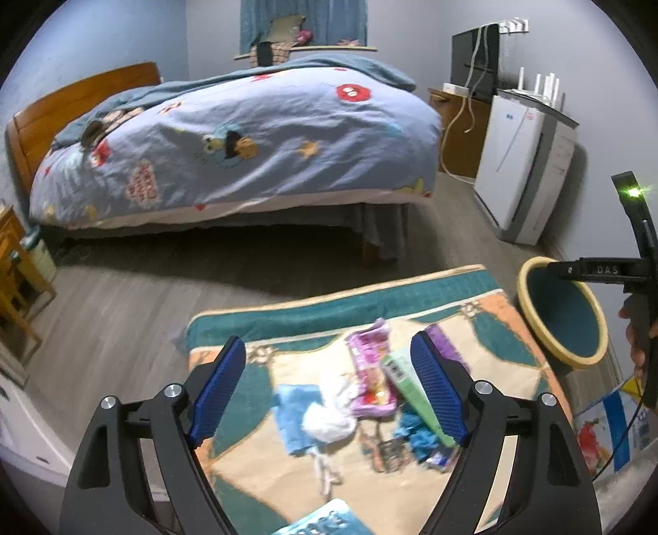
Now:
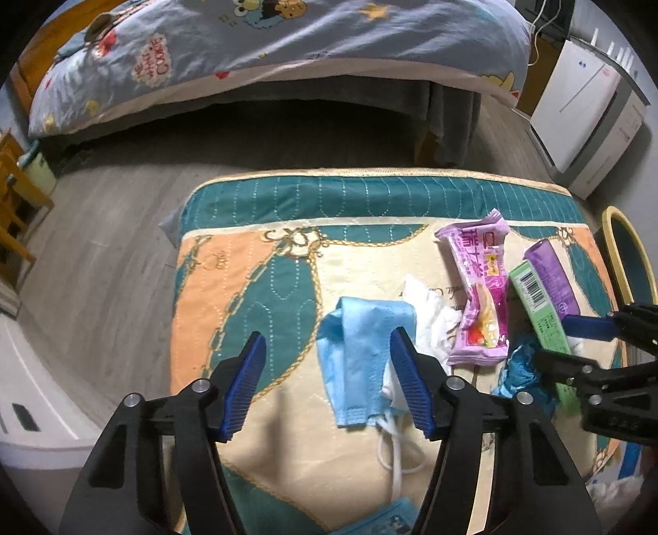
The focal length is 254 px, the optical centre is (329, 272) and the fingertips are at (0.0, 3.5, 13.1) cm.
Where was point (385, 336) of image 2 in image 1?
[305, 402]
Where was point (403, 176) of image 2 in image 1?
[325, 302]
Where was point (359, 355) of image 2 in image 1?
[290, 412]
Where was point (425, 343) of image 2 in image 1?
[333, 406]
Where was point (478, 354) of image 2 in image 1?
[372, 410]
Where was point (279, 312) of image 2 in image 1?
[251, 395]
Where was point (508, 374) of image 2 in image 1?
[402, 420]
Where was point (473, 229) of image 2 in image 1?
[367, 333]
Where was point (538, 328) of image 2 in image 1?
[404, 392]
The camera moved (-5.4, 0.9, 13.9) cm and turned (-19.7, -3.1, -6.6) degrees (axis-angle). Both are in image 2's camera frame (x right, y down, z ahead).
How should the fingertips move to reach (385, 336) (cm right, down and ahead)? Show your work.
In image 1: (305, 402)
Lens distortion: too large to triangulate
Estimated depth ≈ 13.3 cm
Right of the camera ≈ 3.1 cm
Down from the camera ≈ 3.5 cm
From the fingertips = (right, down, depth) − fingertips = (3.1, 3.5, 13.3) − (0.0, 3.5, 13.1) = (3.1, 0.0, 0.2) cm
Between the fingers? maybe
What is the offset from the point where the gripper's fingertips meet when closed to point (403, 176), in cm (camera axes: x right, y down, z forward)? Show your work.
In image 1: (325, 302)
Lens distortion: too large to triangulate
Estimated depth ≈ 22.4 cm
Right of the camera ≈ 7.2 cm
Down from the camera ≈ -9.2 cm
From the fingertips = (right, down, depth) − fingertips = (7.2, -9.2, 22.4) − (0.0, 3.5, 13.1) = (7.2, -12.7, 9.3) cm
Between the fingers? no
